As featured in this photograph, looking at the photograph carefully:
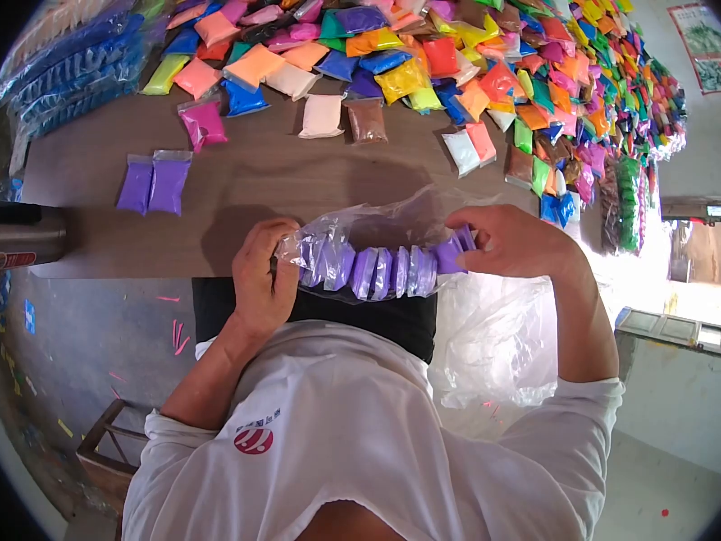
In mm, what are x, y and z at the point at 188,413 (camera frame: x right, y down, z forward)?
(-222, 183, 268)

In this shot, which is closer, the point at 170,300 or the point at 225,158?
the point at 225,158

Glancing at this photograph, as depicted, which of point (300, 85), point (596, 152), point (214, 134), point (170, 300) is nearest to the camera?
point (214, 134)

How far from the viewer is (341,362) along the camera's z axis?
12.34 inches

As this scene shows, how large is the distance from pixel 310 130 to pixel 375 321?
11.27 inches

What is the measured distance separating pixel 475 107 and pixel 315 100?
232 millimetres

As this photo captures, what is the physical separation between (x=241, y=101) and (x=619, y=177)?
87.4 centimetres

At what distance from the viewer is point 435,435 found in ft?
0.738

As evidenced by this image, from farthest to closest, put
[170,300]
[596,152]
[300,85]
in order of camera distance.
[170,300] → [596,152] → [300,85]

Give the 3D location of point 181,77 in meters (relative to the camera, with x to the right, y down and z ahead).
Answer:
(-0.235, -0.244, 0.231)

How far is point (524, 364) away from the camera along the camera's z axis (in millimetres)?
672

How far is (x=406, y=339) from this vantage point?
0.438m

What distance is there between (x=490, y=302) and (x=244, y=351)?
40.9 cm

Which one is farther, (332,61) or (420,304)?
(420,304)

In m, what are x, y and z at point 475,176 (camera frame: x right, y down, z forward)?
(0.175, -0.144, 0.381)

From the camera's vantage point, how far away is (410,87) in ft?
1.011

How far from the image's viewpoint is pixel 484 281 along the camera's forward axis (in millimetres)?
462

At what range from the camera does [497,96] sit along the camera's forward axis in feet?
1.051

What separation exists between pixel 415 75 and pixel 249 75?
8.34 inches

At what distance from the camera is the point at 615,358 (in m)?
0.204

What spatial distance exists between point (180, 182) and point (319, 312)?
27.0cm

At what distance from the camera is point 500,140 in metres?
0.390

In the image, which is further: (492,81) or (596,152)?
(596,152)
